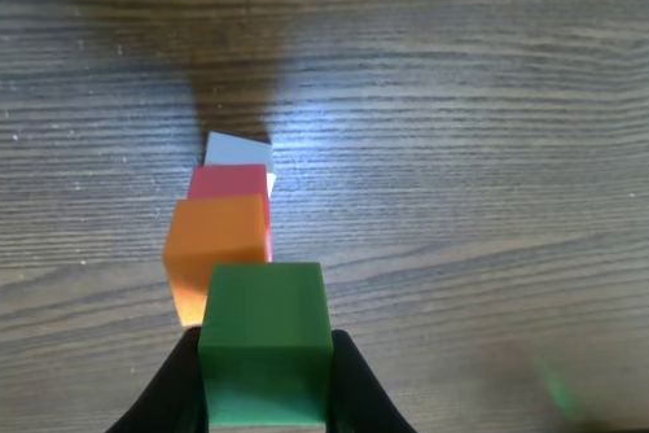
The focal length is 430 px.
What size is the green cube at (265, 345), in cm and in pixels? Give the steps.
Real size ≈ 3.4 cm
Opposite edges: (264, 263), (266, 424)
Size in the image = sqrt((266 - 264)^2 + (424 - 263)^2) = 161 px
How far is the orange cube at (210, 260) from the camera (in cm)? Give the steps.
Real size ≈ 2.6 cm
Opposite edges: (165, 264), (266, 256)
Size in the image = sqrt((266 - 165)^2 + (264 - 256)^2) = 101 px
Depth = focal length * real size / size in the image = 430 * 2.6 / 101 = 11.1 cm
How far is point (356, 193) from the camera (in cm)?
18.8
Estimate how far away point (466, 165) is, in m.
0.18
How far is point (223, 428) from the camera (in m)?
0.29
